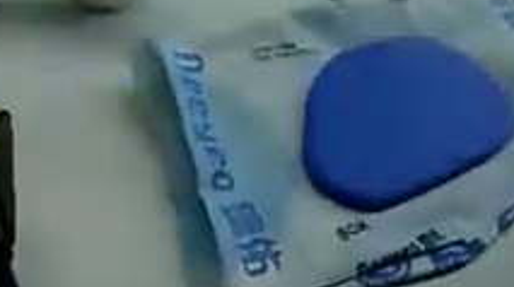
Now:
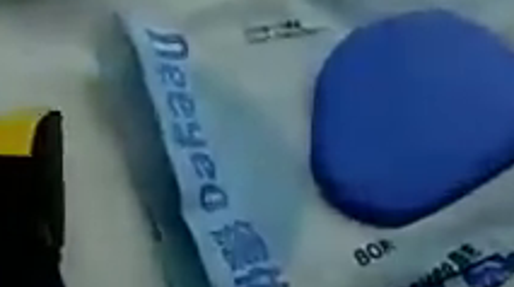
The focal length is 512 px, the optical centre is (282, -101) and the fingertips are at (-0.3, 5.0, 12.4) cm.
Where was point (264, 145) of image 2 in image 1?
[264, 143]
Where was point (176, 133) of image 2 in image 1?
[195, 131]
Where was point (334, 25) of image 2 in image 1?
[323, 47]
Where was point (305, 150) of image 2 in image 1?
[297, 147]
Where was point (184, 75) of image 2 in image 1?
[200, 86]
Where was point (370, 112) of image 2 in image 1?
[352, 118]
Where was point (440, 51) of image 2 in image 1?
[416, 70]
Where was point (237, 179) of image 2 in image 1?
[242, 168]
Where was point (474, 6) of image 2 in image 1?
[450, 31]
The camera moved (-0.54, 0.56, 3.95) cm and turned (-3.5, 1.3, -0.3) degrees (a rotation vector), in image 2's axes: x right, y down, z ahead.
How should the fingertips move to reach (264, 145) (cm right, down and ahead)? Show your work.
Same point in image 1: (264, 143)
Lens distortion: noticeable, but triangulation still works here
With the camera's turn undone = (264, 143) rotated by (3.5, -1.3, 0.3) degrees = (252, 106)
Disparity in y = 106 - 145 = -39 px
Pixels from centre = 106 - (-101) = 207 px
Depth = (focal length * move down - pixels from centre * move ahead) / disparity = (512 * 0.56 - 207 * 3.95) / (-39) = (286.72 - 817.65) / (-39) = -530.93 / (-39) = 13.6 cm
Right of the camera: about -0.5 cm
Down from the camera: about 7.1 cm
From the fingertips = (right, down, depth) - fingertips = (-0.5, 7.1, 13.6) - (-0.3, 5.0, 12.4) = (-0.2, 2.1, 1.2) cm
Is that point where the fingertips would close? no
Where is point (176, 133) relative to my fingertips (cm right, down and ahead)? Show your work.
Same point in image 1: (195, 131)
Lens distortion: noticeable, but triangulation still works here
With the camera's turn undone = (195, 131) rotated by (3.5, -1.3, 0.3) degrees = (184, 95)
Disparity in y = 95 - 133 = -38 px
Pixels from centre = 95 - (-101) = 196 px
Depth = (focal length * move down - pixels from centre * move ahead) / disparity = (512 * 0.56 - 196 * 3.95) / (-38) = (286.72 - 774.2) / (-38) = -487.48 / (-38) = 12.8 cm
Right of the camera: about -2.9 cm
Down from the camera: about 6.4 cm
From the fingertips = (right, down, depth) - fingertips = (-2.9, 6.4, 12.8) - (-0.3, 5.0, 12.4) = (-2.6, 1.4, 0.4) cm
Is that point where the fingertips would close? maybe
